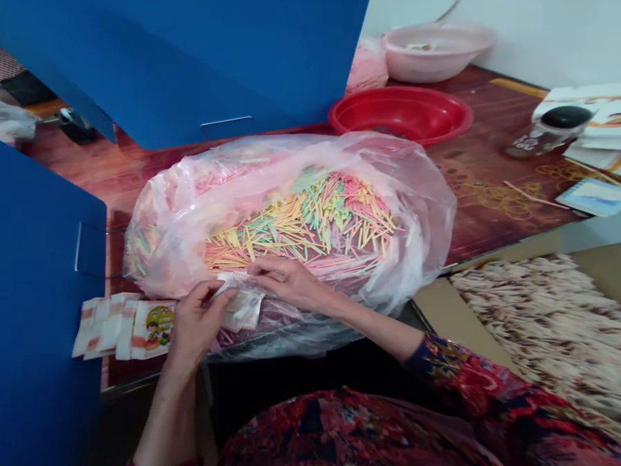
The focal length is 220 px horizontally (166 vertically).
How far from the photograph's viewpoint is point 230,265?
394 millimetres

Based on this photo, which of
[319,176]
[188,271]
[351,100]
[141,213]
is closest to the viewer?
[188,271]

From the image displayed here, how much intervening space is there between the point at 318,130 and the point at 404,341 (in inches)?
28.32

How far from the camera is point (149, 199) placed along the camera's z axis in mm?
377

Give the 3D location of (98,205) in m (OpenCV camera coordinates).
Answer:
(-0.500, -0.085, 0.424)

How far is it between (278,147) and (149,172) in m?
0.399

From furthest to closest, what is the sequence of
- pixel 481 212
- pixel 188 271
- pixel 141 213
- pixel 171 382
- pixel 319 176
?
pixel 481 212
pixel 319 176
pixel 141 213
pixel 188 271
pixel 171 382

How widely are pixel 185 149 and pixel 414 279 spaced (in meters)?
0.752

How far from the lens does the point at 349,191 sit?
487 millimetres

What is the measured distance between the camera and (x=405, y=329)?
288 mm

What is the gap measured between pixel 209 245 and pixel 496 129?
83.4 centimetres

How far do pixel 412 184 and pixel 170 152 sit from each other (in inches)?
26.44

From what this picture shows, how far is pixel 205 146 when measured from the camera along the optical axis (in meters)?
0.622

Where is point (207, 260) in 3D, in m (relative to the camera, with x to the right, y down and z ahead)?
(-0.195, 0.069, 0.382)

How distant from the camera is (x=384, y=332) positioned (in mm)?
281

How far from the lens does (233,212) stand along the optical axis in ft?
1.277

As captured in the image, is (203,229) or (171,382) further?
(203,229)

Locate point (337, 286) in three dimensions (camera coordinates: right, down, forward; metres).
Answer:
(0.044, 0.127, 0.404)

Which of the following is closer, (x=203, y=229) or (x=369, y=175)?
(x=203, y=229)

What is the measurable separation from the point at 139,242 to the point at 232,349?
0.950 ft

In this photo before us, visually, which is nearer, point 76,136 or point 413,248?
point 413,248

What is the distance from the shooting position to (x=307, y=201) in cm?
47.1

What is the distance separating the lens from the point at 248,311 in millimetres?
356
